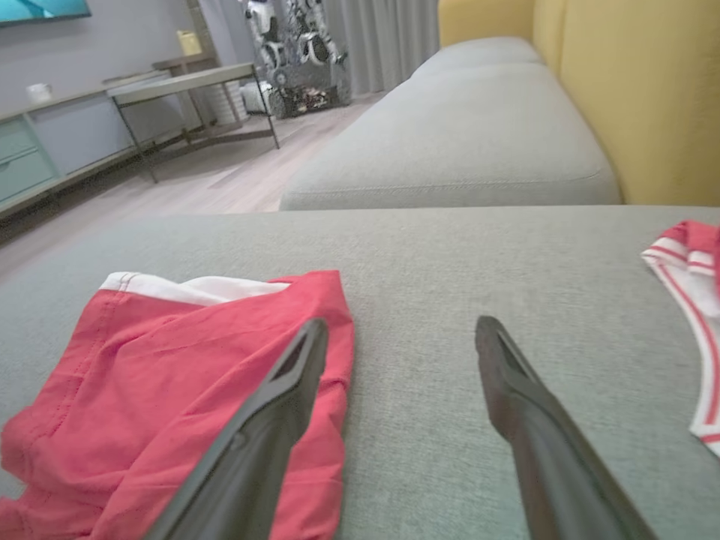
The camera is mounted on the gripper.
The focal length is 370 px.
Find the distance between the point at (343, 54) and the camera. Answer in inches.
126.4
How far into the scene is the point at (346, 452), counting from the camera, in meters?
0.174
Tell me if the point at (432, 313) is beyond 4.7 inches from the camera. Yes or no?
Yes
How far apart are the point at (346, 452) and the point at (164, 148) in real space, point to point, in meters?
3.251
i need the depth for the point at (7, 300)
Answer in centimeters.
42.3
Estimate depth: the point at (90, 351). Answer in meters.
0.227
